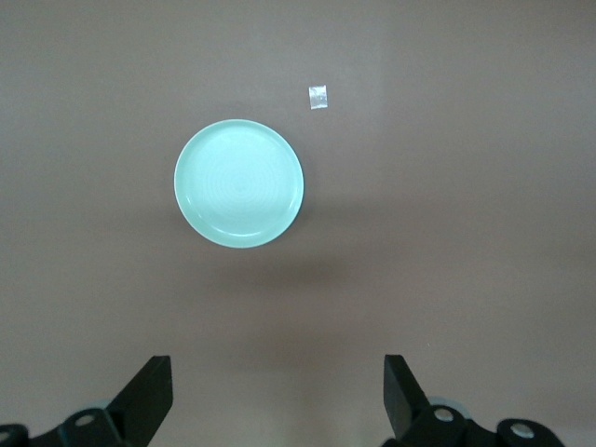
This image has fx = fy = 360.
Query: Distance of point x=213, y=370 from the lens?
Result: 60.6 cm
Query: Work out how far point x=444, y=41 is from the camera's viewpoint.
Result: 49.8 cm
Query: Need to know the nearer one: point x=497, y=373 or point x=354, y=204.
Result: Point x=354, y=204
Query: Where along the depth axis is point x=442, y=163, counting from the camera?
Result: 53.8 cm
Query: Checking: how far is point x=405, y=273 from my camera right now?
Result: 57.8 cm
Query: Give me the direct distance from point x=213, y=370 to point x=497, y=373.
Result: 49.5 cm
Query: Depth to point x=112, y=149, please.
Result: 51.5 cm
